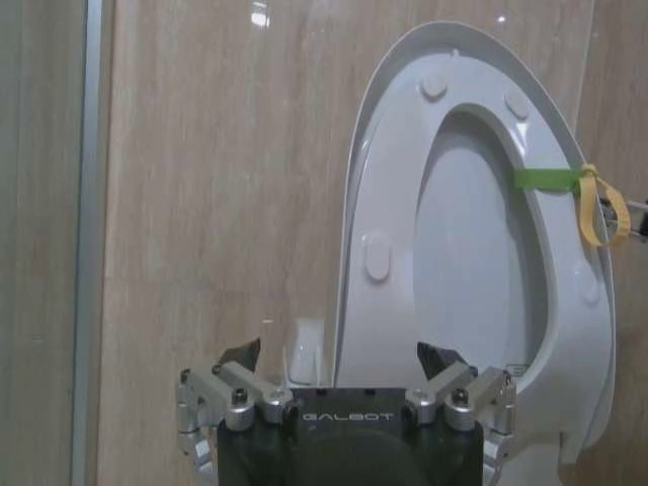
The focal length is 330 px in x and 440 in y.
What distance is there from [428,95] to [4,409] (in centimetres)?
78.2

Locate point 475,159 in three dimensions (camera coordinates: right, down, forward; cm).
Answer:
(22.6, -10.4, 50.6)

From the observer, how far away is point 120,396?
0.682 meters

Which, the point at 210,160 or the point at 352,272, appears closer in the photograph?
the point at 352,272

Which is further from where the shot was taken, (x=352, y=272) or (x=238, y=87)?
(x=238, y=87)

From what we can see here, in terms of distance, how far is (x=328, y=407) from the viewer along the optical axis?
0.138 meters

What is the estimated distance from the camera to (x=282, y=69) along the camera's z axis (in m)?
0.699

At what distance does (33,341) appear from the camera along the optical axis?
61.5 cm

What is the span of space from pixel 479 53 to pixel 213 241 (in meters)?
0.564

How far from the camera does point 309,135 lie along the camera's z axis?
72.2 centimetres

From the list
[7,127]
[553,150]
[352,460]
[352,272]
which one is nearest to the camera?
[352,460]

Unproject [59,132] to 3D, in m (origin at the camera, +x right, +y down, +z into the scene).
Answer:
(-0.494, -0.161, 0.595)

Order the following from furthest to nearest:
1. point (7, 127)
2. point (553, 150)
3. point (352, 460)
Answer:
point (7, 127) → point (553, 150) → point (352, 460)

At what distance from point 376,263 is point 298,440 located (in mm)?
286

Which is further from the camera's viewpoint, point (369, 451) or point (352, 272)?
point (352, 272)

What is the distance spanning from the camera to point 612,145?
2.490ft

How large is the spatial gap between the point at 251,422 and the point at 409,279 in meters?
0.303

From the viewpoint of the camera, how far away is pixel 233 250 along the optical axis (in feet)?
2.332

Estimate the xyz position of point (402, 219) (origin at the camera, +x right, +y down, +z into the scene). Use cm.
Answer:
(9.4, -2.9, 42.3)

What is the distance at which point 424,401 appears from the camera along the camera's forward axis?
0.442 ft

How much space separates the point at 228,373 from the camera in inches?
6.19

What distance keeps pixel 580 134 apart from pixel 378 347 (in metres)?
0.791

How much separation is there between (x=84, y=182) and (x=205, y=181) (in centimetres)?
21.5
